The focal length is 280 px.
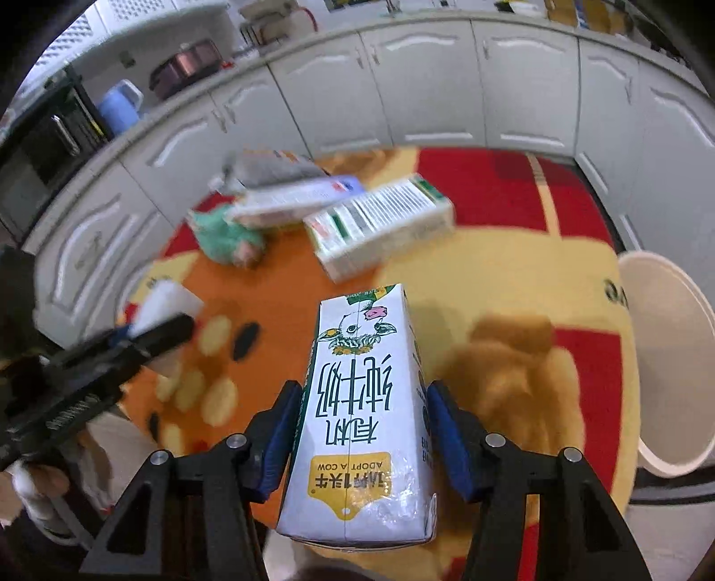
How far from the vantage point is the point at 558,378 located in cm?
12.4

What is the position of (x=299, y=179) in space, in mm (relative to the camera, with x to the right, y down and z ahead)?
(-58, -134, 239)

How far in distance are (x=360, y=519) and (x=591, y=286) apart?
0.640 ft

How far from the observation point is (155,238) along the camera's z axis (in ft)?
1.957

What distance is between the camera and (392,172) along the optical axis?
0.266 m

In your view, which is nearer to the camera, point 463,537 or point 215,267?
point 463,537

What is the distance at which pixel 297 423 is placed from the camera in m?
0.097

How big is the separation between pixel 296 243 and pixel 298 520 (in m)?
0.223

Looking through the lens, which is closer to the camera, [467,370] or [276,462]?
[276,462]

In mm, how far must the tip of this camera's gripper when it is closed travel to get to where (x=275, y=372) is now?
76

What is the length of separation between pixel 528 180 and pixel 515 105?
43.57 inches

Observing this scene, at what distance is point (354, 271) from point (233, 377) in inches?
4.68

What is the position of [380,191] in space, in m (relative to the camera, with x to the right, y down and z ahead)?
(0.017, -0.100, 0.202)

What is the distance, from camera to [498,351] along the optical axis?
143mm

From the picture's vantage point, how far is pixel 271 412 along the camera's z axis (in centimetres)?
9.0

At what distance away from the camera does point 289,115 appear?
1.076 metres

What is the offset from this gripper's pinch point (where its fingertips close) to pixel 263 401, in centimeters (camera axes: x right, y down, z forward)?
(-6.4, 1.9, 4.0)

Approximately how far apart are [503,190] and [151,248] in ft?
2.652

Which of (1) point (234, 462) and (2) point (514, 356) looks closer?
(1) point (234, 462)

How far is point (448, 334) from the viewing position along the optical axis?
0.158m

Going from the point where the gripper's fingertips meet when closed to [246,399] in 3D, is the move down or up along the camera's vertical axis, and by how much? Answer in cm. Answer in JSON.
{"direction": "down", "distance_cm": 2.0}

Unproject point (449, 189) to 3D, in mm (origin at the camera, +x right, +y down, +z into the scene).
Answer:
(83, -118, 226)

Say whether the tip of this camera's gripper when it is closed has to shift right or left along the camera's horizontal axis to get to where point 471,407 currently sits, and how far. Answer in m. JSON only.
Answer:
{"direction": "right", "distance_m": 0.058}

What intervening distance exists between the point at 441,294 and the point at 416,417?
0.102 m

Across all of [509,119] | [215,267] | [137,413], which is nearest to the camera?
[137,413]

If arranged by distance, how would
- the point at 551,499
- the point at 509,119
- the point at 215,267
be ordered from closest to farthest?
the point at 551,499 < the point at 215,267 < the point at 509,119

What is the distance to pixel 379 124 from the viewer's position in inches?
42.63
